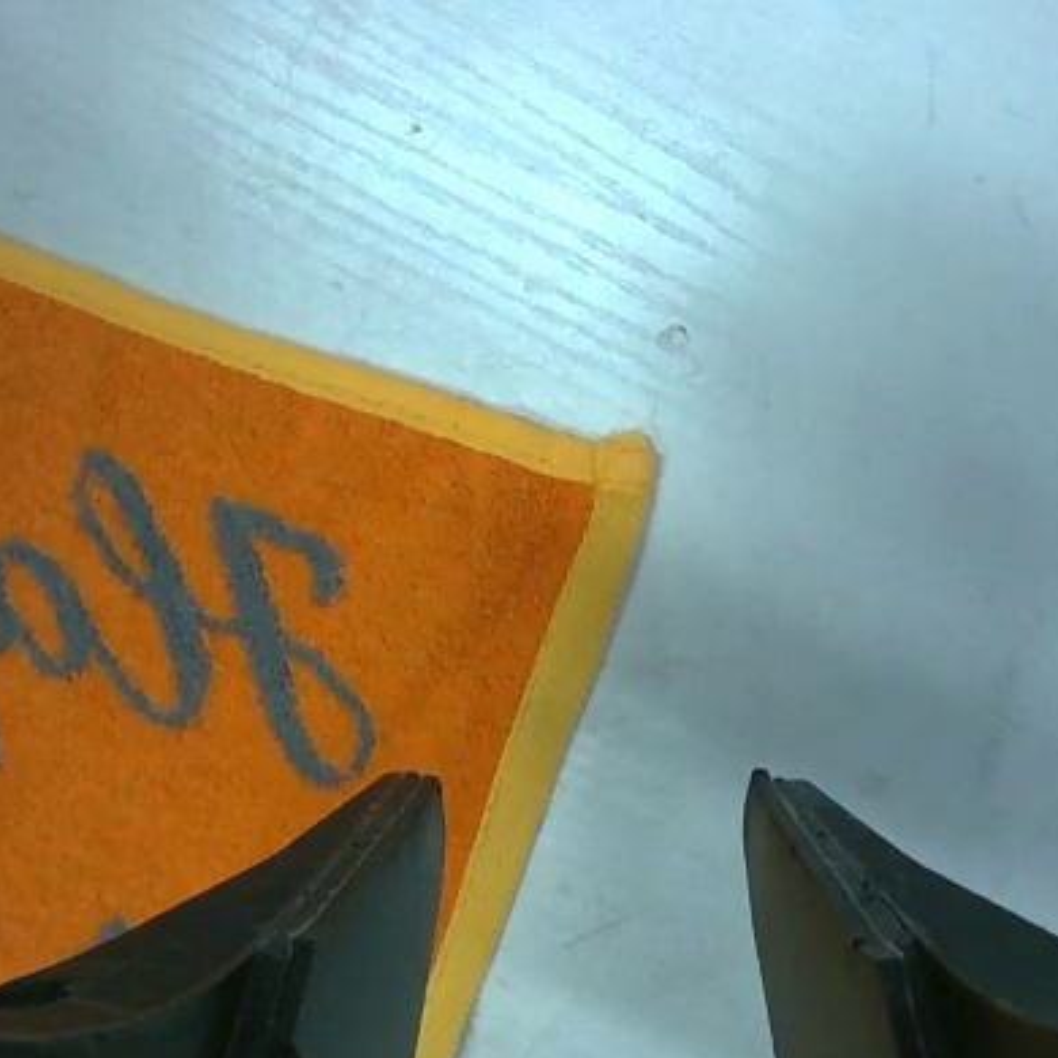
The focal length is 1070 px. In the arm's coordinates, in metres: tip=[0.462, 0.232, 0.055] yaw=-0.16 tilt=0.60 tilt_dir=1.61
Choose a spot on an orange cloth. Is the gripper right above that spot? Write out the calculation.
Orange cloth: pixel (115, 576)
Where the gripper would land: (609, 680)
Error right in the image ≈ -0.095 m
Error up in the image ≈ 0.015 m
Image right, in the arm's axes = (cos(yaw), sin(yaw)) = (cos(-0.16), sin(-0.16)) = (0.987, -0.159)
Image up, in the arm's axes = (-sin(yaw), cos(yaw)) = (0.159, 0.987)
Move = error right * image right + error up * image up = -0.095 * (0.987, -0.159) + 0.015 * (0.159, 0.987) = (-0.091, 0.030) m
New position = tip + move = (0.462, 0.232) + (-0.091, 0.030) = (0.371, 0.262) m
Distance to move = sqrt((-0.091)^2 + 0.030^2) = 0.096 m
Lined up (within 0.02 m)? 0.096 >= 0.02, so no
